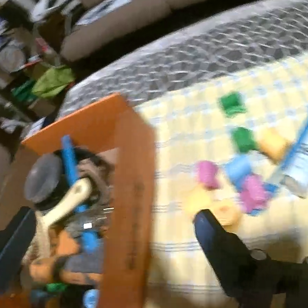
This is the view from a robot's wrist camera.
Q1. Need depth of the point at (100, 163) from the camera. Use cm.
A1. approximately 29.3 cm

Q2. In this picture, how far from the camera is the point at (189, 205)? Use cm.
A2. approximately 21.4 cm

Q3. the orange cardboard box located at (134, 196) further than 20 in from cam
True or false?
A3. false

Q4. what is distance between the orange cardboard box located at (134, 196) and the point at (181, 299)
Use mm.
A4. approximately 122 mm

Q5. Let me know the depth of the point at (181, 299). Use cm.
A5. approximately 18.4 cm

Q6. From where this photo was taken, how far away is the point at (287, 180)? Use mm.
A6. approximately 186 mm

